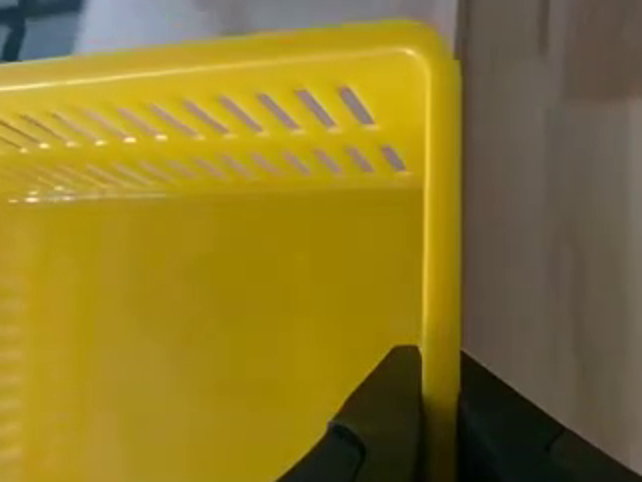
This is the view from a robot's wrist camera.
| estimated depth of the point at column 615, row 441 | 221 millimetres. |
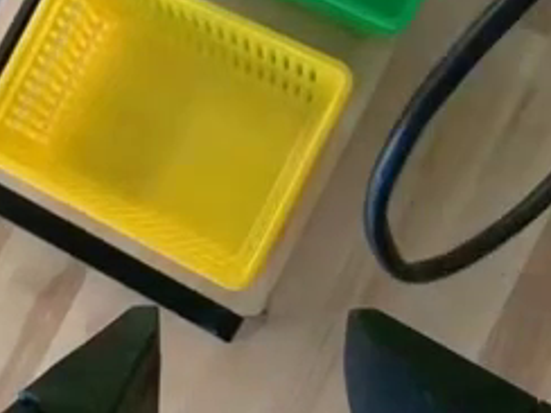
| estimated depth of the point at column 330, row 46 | 435 millimetres. |
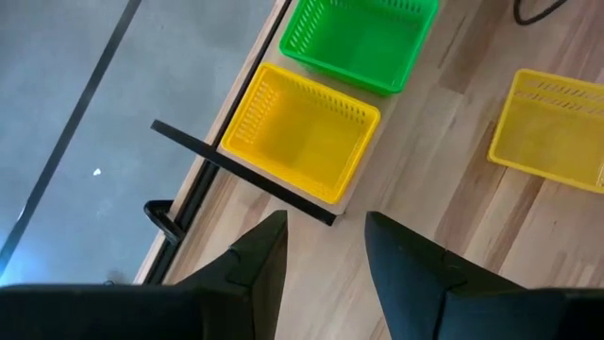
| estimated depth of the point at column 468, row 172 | 405 millimetres. |
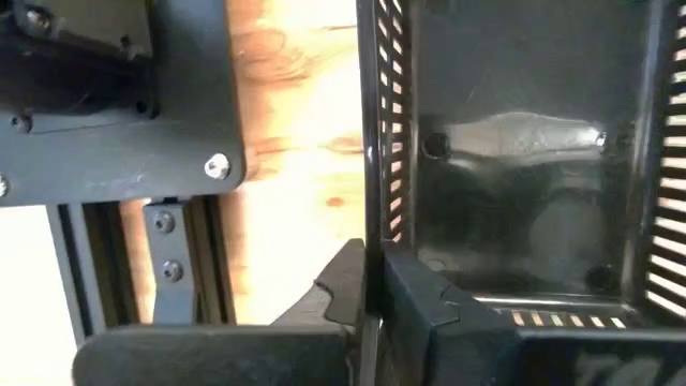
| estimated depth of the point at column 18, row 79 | 84 millimetres. |
